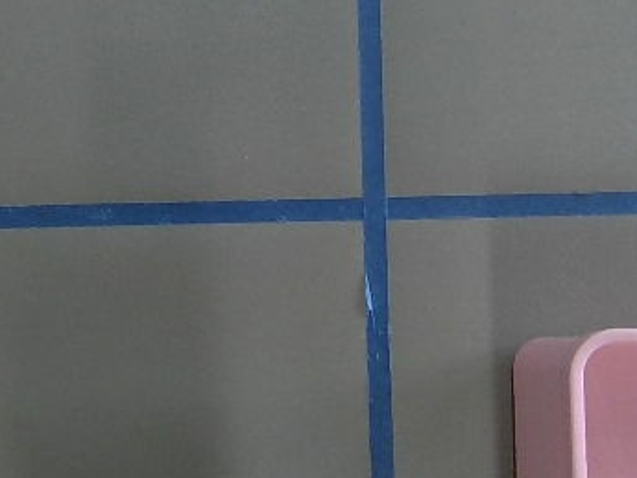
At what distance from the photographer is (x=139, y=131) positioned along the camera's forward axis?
37.6 centimetres

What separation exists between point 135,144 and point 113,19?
0.06m

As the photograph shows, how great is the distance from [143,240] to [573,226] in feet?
0.62

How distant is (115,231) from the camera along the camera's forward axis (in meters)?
0.37

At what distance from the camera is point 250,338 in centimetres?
37.4

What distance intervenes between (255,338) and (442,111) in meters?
0.13

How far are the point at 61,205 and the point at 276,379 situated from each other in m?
0.12

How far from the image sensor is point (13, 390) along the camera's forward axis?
0.37 metres

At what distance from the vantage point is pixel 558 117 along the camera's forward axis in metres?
0.38

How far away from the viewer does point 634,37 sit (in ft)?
1.27

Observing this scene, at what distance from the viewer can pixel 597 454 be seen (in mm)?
377

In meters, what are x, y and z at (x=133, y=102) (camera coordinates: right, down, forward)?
(-0.083, -0.061, 0.376)

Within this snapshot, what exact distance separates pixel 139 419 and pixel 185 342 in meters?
0.04

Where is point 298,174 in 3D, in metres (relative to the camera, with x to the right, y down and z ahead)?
(-0.009, -0.029, 0.378)

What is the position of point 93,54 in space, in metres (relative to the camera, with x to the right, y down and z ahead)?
(-0.102, -0.083, 0.376)

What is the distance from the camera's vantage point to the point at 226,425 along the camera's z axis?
0.37 meters

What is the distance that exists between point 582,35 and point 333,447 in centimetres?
21.2

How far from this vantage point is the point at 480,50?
384 mm
